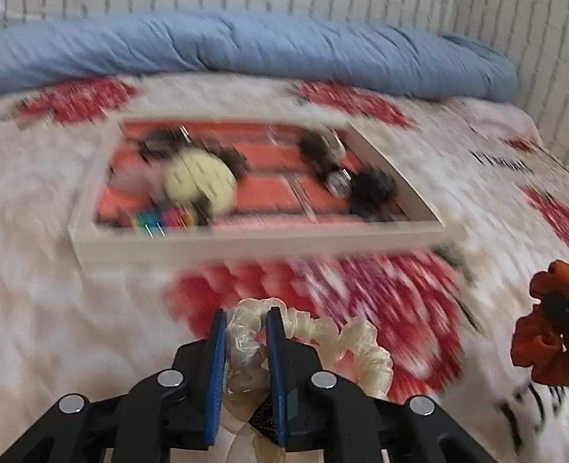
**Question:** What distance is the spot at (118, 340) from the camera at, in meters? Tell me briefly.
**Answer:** It's about 0.176 meters away.

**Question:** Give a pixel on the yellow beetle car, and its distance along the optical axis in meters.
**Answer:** I'd need a view that shows the yellow beetle car, and this one doesn't.

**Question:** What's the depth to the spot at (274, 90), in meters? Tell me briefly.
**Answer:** Depth: 0.631 meters.

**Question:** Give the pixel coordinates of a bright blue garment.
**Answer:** I can't find the bright blue garment in this picture.

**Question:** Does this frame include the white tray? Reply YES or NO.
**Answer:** YES

